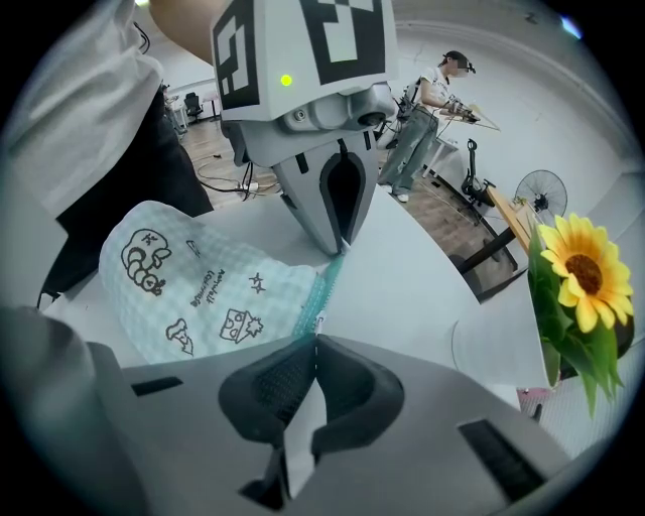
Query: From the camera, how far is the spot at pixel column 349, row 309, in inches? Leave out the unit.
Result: 5.3
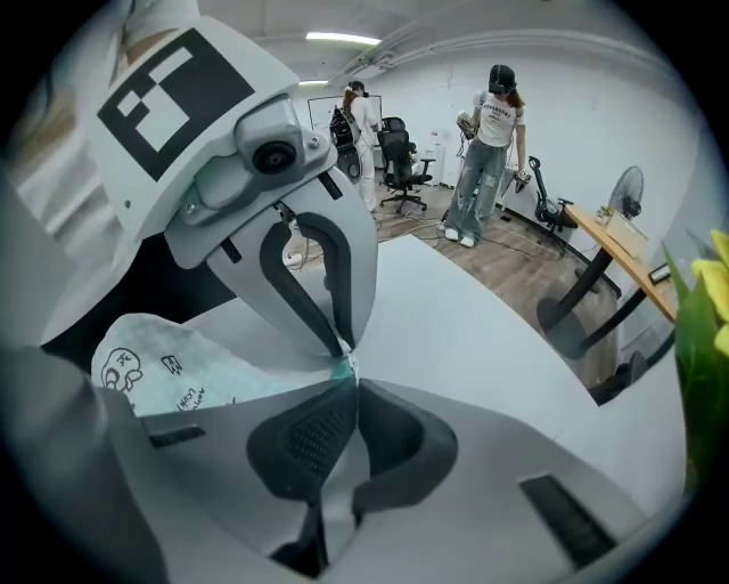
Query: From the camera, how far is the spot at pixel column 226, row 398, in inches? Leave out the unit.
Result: 3.2
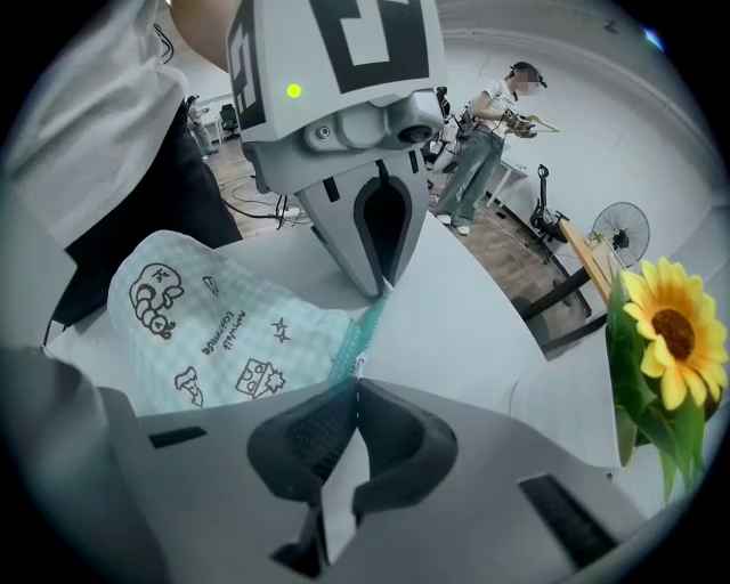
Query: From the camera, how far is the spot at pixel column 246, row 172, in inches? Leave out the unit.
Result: 67.6
